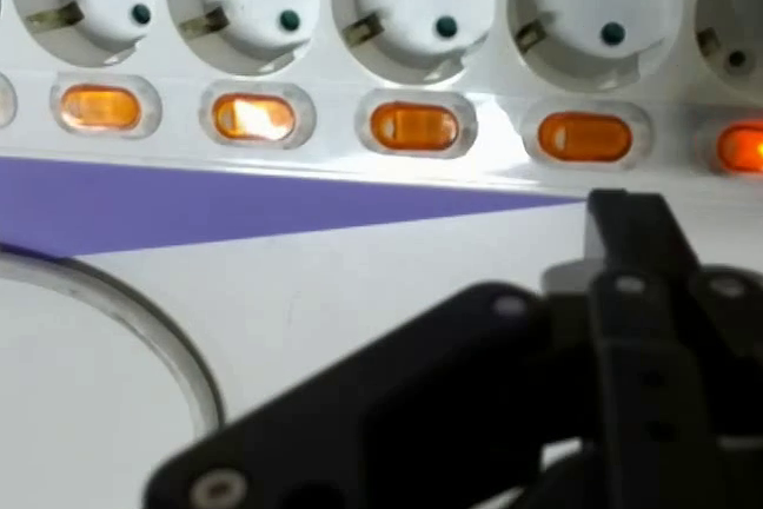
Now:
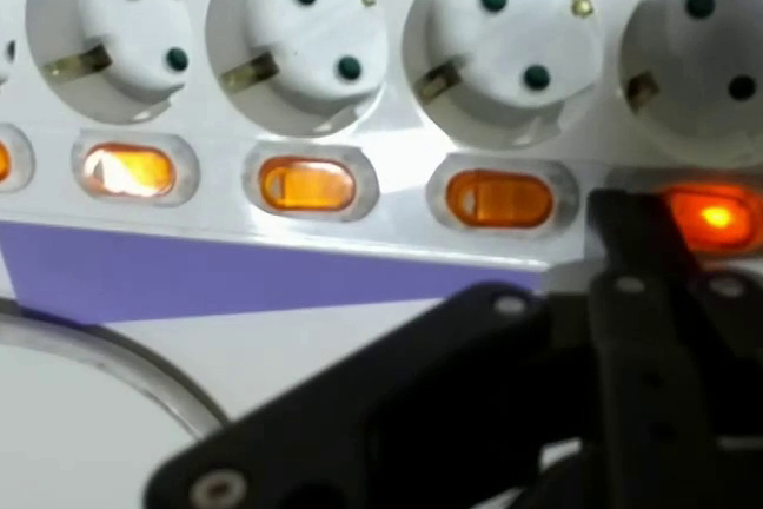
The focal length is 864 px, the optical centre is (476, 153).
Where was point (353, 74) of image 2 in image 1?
[293, 26]
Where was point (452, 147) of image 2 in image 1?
[375, 84]
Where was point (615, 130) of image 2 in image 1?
[507, 68]
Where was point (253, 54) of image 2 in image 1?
[207, 9]
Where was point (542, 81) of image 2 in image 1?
[451, 30]
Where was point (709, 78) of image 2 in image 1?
[586, 26]
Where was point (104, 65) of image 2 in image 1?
[76, 19]
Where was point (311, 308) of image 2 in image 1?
[261, 236]
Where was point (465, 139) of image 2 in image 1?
[386, 77]
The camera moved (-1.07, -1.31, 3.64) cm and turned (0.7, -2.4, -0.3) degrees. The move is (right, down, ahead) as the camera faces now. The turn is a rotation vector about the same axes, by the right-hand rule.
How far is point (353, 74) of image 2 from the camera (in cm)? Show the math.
In image 1: (293, 26)
Lens distortion: small
Corrected for the turn = (293, 26) rotated by (-0.7, 2.4, 0.3) degrees = (331, 37)
Disparity in y = 37 − 74 = -37 px
Pixels from centre = 37 − 153 = -116 px
Depth = (focal length × move down − pixels from centre × move ahead) ÷ disparity = (864 × (-1.31) − (-116) × 3.64) ÷ (-37) = (-1131.84 − (-422.24)) ÷ (-37) = -709.6 ÷ (-37) = 19.2 cm
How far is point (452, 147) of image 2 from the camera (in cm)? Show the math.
In image 1: (375, 84)
Lens distortion: small
Corrected for the turn = (375, 84) rotated by (-0.7, 2.4, 0.3) degrees = (412, 94)
Disparity in y = 94 − 147 = -53 px
Pixels from centre = 94 − 153 = -59 px
Depth = (focal length × move down − pixels from centre × move ahead) ÷ disparity = (864 × (-1.31) − (-59) × 3.64) ÷ (-53) = (-1131.84 − (-214.76)) ÷ (-53) = -917.08 ÷ (-53) = 17.3 cm
